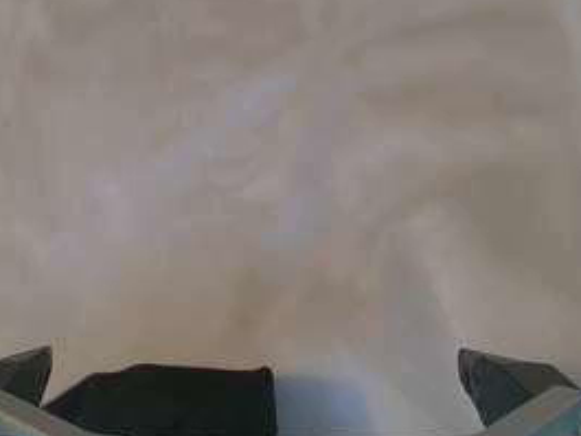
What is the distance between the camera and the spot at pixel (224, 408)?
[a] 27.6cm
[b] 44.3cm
a
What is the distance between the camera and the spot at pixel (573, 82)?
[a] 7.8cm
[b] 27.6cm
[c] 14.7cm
b
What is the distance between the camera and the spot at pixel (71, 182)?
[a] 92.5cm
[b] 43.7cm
b
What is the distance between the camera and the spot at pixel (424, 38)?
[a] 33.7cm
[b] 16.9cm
a
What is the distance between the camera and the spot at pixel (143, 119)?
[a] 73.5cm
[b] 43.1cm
b
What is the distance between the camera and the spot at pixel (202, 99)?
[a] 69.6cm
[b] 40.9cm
b
